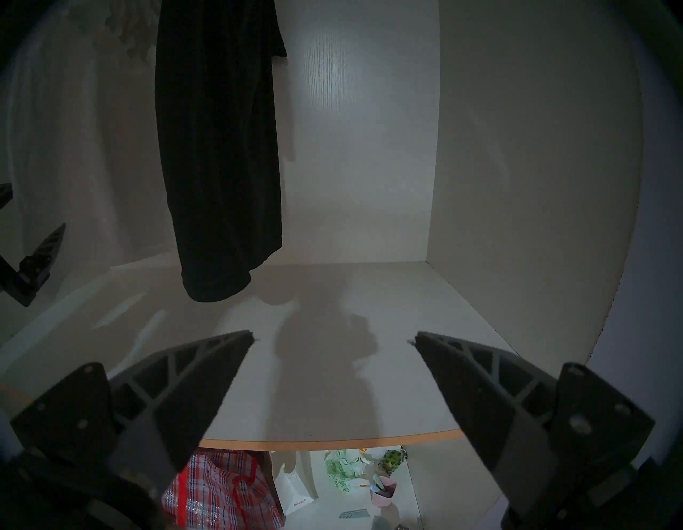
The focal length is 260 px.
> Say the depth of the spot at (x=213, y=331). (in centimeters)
Roughly 45.5 cm.
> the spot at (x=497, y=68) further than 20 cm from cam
Yes.
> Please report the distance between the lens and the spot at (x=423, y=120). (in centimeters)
Roughly 61.9 cm.
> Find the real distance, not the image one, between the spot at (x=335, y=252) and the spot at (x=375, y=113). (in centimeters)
Roughly 37.1 cm.
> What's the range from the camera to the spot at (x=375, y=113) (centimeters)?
Roughly 60.9 cm.
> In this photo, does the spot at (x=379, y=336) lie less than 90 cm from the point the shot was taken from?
Yes.
